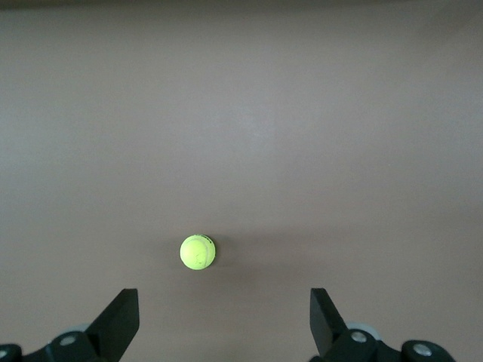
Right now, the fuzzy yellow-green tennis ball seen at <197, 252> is 37.6 cm from the gripper tips.
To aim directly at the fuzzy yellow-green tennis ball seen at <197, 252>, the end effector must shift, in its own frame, down.
